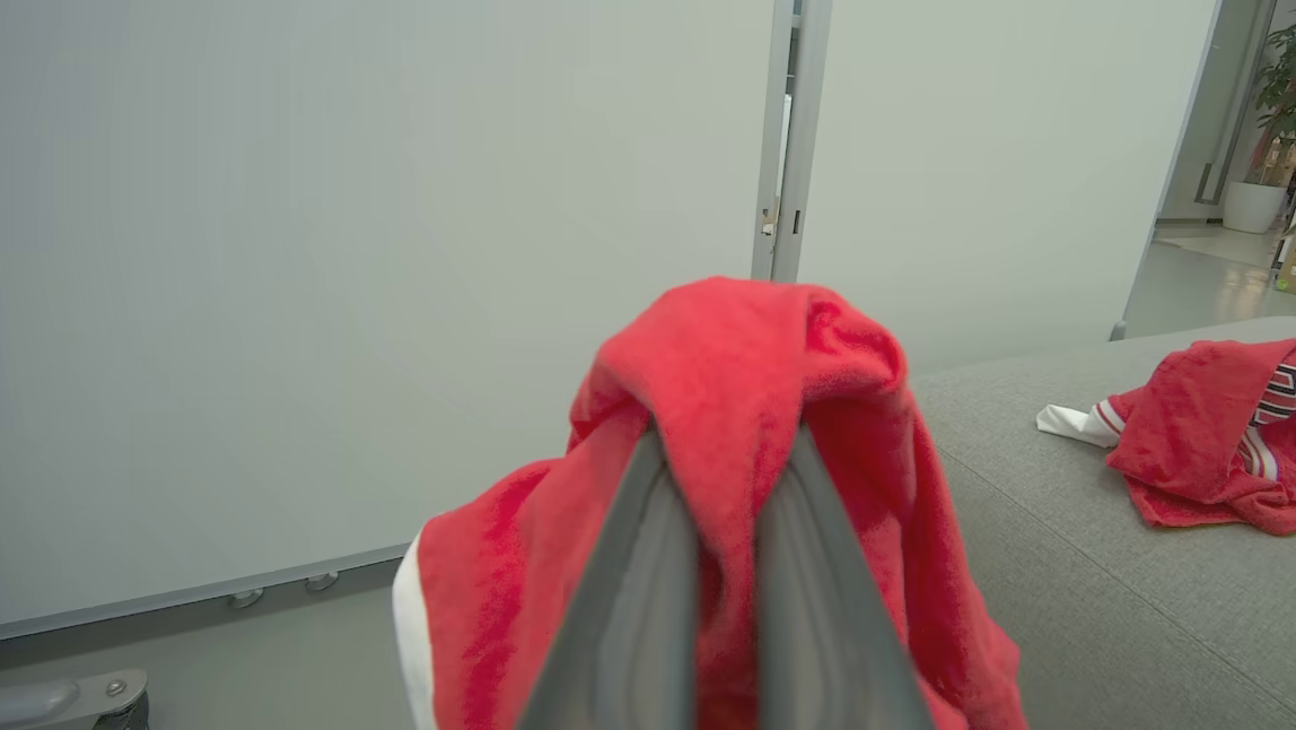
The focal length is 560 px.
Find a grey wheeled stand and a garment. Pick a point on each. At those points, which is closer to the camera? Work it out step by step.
Grey wheeled stand: pixel (835, 670), depth ≈ 5.2 cm
Garment: pixel (1222, 433), depth ≈ 39.2 cm
Comparison: 5.2 < 39.2
Closer to the camera: grey wheeled stand
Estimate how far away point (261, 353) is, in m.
0.56
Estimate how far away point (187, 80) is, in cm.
46.8
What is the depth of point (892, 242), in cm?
90.0
